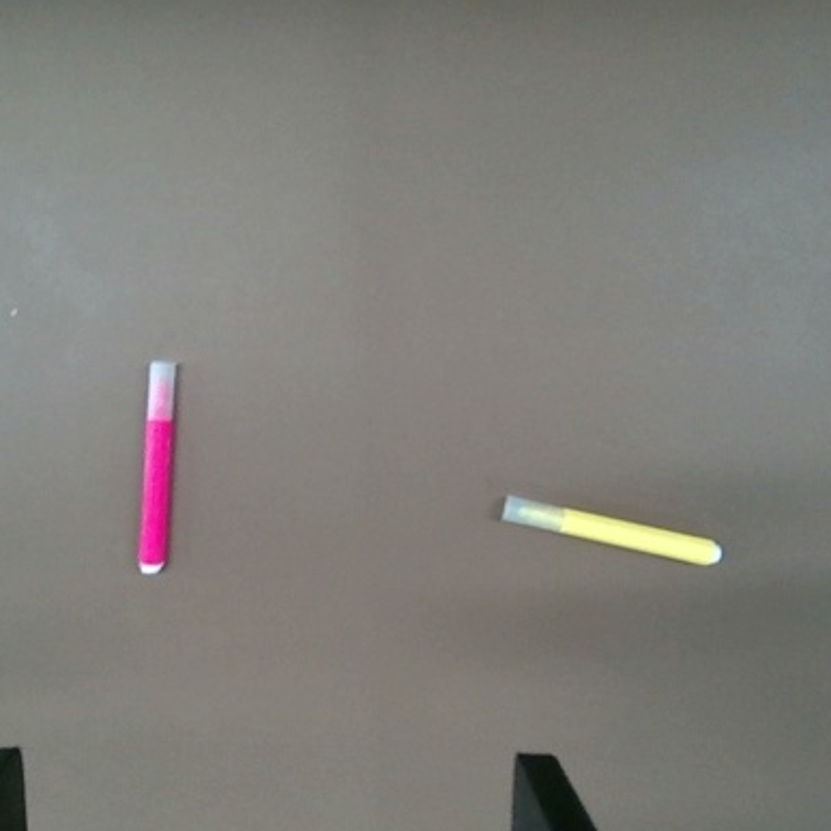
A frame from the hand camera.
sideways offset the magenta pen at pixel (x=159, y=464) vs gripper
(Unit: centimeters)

9.3 cm left.

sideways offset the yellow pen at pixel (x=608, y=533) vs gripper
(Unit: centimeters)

18.1 cm right.

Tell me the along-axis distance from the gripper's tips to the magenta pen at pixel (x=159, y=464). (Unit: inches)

14.1 in.

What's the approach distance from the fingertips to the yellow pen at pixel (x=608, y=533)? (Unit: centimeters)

33.8 cm.

